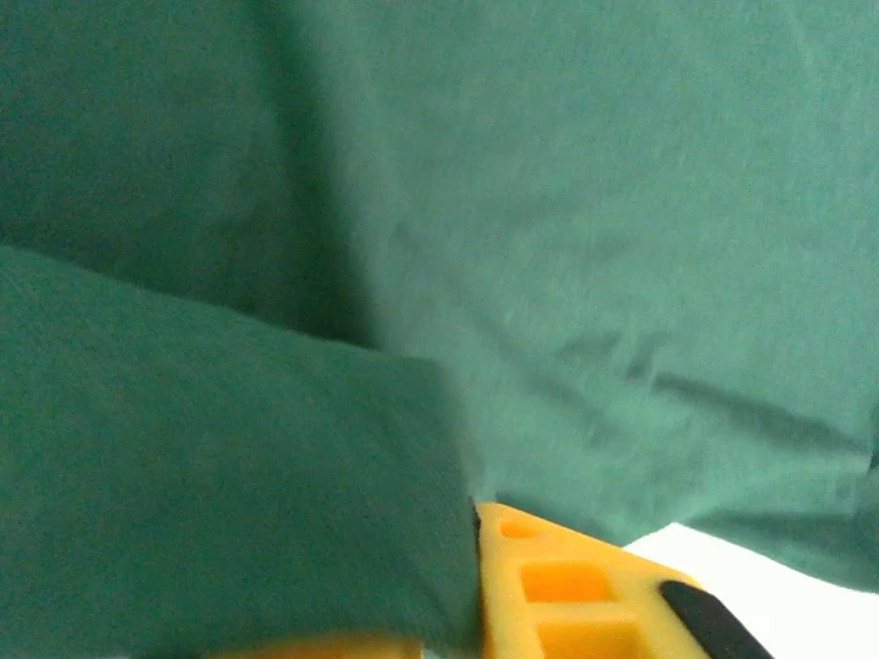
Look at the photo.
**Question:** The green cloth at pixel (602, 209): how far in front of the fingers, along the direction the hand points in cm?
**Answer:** 12.0cm

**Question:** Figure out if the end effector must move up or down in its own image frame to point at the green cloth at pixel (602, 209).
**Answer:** up

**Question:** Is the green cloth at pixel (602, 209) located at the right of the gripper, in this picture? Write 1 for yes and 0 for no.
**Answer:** 1

